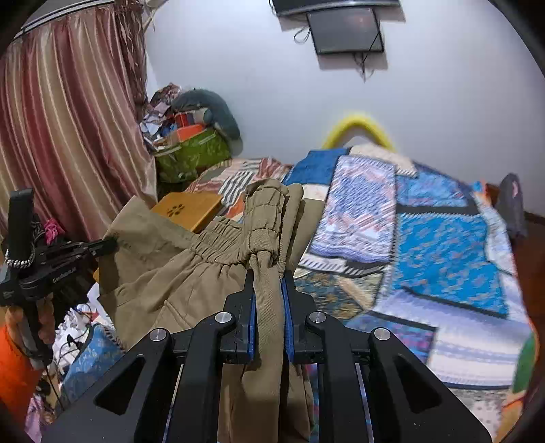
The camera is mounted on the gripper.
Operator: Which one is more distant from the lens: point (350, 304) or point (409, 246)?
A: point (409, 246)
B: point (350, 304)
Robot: A: point (409, 246)
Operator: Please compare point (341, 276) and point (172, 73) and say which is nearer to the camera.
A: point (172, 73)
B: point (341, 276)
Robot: B: point (341, 276)
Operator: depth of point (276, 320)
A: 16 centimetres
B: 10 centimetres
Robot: B: 10 centimetres
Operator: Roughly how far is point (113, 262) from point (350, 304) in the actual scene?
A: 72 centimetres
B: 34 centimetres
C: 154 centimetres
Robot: B: 34 centimetres
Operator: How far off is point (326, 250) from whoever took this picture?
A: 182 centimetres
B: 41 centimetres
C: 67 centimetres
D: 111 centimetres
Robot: B: 41 centimetres
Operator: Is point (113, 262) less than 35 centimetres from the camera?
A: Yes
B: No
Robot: A: Yes
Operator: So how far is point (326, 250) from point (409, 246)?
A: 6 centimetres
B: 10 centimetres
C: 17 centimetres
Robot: C: 17 centimetres
